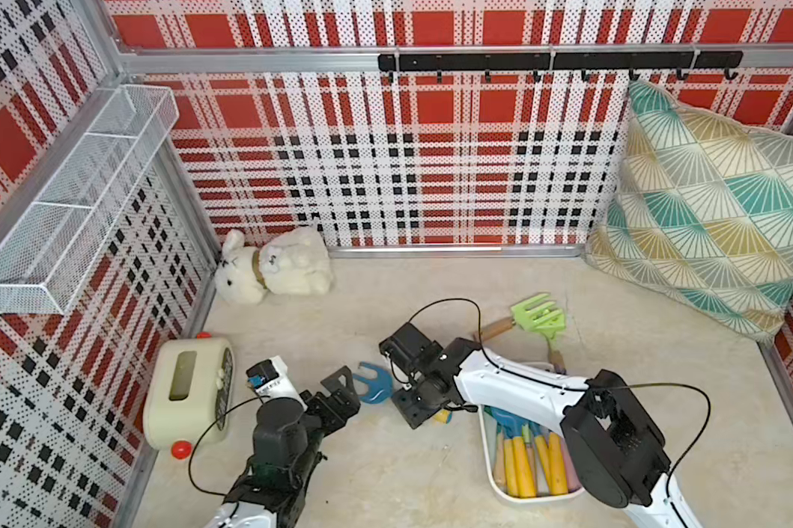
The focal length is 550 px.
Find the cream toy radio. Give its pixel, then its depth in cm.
(188, 401), 89.2 cm
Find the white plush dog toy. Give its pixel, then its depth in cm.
(298, 261), 106.7 cm
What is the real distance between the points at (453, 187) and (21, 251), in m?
0.755
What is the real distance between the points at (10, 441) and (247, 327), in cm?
45.2
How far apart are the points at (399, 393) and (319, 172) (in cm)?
52.2
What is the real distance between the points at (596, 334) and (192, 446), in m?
0.762
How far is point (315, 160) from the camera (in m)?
1.109
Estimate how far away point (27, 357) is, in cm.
73.5
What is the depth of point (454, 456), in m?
0.931
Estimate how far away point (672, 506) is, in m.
0.613
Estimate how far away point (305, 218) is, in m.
1.238
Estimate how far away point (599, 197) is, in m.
1.200
